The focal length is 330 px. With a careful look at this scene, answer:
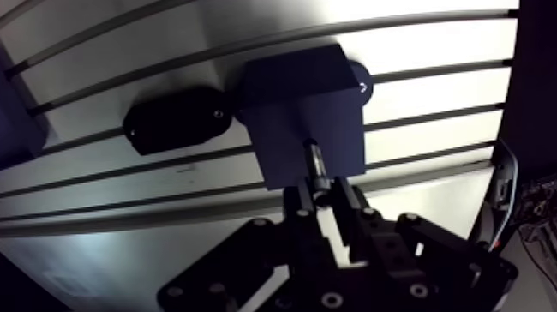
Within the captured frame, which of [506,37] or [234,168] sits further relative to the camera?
[234,168]

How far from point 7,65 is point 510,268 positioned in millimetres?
393

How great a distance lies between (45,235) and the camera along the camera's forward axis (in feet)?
1.271

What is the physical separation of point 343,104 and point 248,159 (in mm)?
142

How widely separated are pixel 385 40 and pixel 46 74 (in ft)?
0.981

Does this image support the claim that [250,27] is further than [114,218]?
No

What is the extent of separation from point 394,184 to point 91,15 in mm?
334

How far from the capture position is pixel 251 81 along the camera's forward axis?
0.224m

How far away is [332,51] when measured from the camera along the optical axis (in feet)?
0.770

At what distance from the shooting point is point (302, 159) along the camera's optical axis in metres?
0.226

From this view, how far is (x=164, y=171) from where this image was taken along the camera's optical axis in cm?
32.6

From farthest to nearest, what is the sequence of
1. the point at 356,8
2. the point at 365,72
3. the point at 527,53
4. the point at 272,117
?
the point at 527,53
the point at 365,72
the point at 356,8
the point at 272,117

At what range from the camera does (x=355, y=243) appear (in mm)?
137

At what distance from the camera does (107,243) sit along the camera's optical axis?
0.391 meters

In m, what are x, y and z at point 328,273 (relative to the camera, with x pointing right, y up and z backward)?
(0.015, -0.035, -0.093)

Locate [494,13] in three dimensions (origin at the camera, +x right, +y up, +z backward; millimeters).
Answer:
(193, 125, -224)

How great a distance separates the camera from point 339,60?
0.724 ft

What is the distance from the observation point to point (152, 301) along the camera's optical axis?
517 millimetres

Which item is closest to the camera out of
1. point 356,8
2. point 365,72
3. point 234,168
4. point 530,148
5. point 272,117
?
point 272,117

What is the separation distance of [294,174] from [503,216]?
319 mm

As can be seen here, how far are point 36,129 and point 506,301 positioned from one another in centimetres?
304.3

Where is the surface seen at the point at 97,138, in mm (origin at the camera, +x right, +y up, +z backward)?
(-185, 18, -299)

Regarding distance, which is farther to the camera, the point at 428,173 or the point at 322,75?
the point at 428,173
